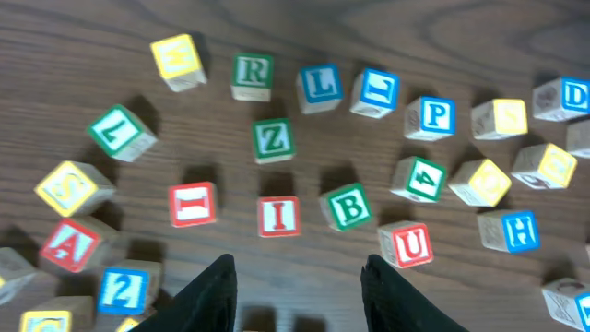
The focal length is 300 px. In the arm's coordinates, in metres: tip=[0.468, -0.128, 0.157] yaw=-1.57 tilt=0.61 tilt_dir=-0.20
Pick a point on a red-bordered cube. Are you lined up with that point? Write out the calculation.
Red-bordered cube: pixel (279, 225)
Going straight down, the gripper lands at: (270, 235)
Error right in the image ≈ 0.007 m
Error up in the image ≈ 0.008 m
Image right, in the arm's axes = (cos(yaw), sin(yaw)) = (cos(-1.57), sin(-1.57)) = (0.001, -1.000)
Image up, in the arm's axes = (-sin(yaw), cos(yaw)) = (1.000, 0.001)
Move = error right * image right + error up * image up = 0.007 * (0.001, -1.000) + 0.008 * (1.000, 0.001) = (0.008, -0.007) m
Target = tip + move = (0.468, -0.128) + (0.008, -0.007) = (0.476, -0.135) m
Distance to move = sqrt(0.008^2 + (-0.007)^2) = 0.011 m
Lined up (within 0.02 m)? 0.011 < 0.02, so yes
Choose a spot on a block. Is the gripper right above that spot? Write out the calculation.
Block: pixel (75, 189)
Going straight down, the gripper lands at: (270, 235)
Error right in the image ≈ -0.140 m
Error up in the image ≈ 0.032 m
Image right, in the arm's axes = (cos(yaw), sin(yaw)) = (cos(-1.57), sin(-1.57)) = (0.001, -1.000)
Image up, in the arm's axes = (-sin(yaw), cos(yaw)) = (1.000, 0.001)
Move = error right * image right + error up * image up = -0.140 * (0.001, -1.000) + 0.032 * (1.000, 0.001) = (0.032, 0.140) m
Target = tip + move = (0.468, -0.128) + (0.032, 0.140) = (0.500, 0.012) m
Distance to move = sqrt(0.032^2 + 0.140^2) = 0.144 m
Lined up (within 0.02 m)? 0.144 >= 0.02, so no
